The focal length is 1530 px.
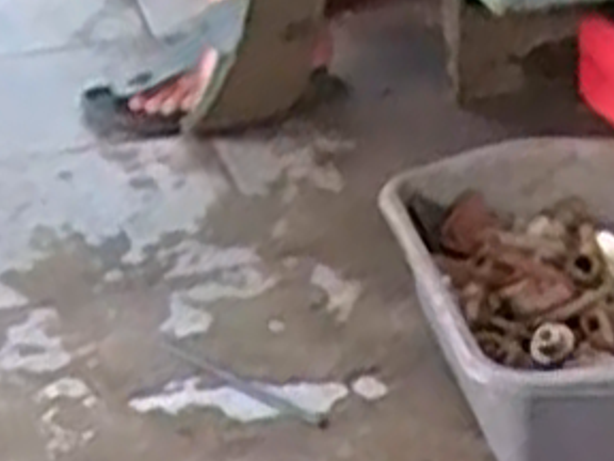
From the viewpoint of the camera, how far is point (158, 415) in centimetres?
110.8

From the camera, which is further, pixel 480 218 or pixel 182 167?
pixel 182 167

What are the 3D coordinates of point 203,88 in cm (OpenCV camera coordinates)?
(-8.9, -12.3, 132.8)

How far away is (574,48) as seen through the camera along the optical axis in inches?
55.16

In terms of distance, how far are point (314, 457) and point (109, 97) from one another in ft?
1.584

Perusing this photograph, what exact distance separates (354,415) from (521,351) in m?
0.139

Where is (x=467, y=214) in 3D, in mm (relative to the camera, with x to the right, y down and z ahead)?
(122, -12, 1155)

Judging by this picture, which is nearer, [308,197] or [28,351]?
[28,351]

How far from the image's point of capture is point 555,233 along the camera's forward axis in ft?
3.698

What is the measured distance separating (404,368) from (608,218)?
199 millimetres

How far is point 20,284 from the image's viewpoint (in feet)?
4.122

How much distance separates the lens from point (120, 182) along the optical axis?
134.7 cm

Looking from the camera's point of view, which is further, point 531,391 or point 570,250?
point 570,250

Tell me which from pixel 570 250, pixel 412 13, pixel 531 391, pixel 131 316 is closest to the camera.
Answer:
pixel 531 391

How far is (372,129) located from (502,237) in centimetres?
25.8

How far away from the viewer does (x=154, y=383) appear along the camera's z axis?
114.2 centimetres

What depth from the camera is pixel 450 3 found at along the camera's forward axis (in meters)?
1.387

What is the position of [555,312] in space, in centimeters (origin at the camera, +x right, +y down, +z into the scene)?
(17.0, 5.6, 104.4)

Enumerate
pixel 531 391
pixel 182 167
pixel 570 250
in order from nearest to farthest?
pixel 531 391
pixel 570 250
pixel 182 167

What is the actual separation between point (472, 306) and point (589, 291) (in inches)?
3.25

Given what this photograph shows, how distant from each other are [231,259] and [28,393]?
214 mm

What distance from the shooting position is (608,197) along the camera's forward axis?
116.5 centimetres

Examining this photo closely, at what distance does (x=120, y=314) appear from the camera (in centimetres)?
121.9
